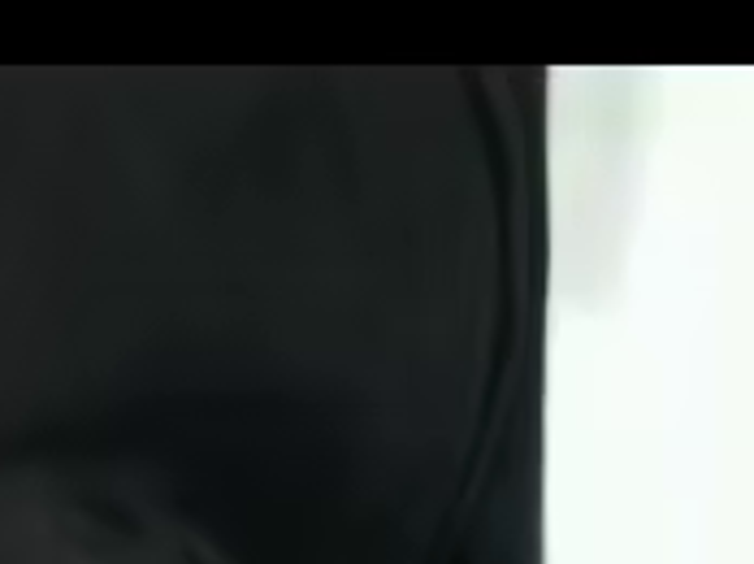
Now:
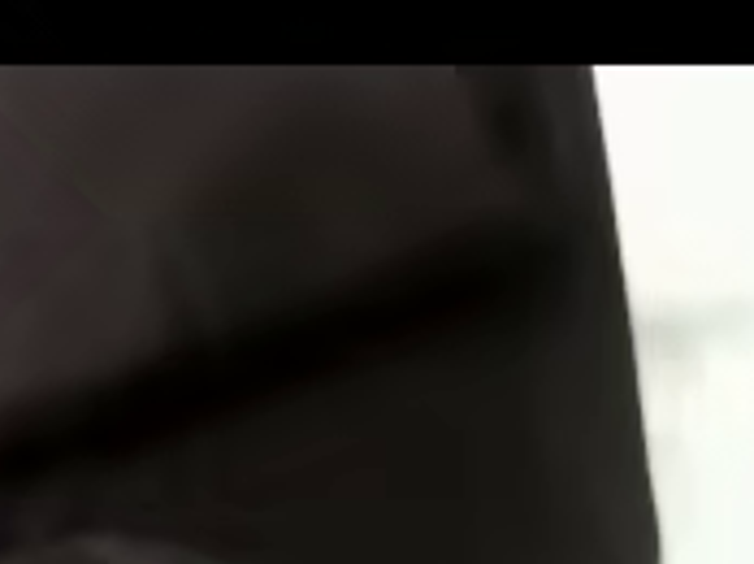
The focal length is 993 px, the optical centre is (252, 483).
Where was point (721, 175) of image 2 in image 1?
out of view
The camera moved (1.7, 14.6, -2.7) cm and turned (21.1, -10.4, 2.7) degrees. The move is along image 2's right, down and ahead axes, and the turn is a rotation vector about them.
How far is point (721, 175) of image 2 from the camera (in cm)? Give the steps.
In image 1: out of view, so can't triangulate
Depth: about 17.8 cm
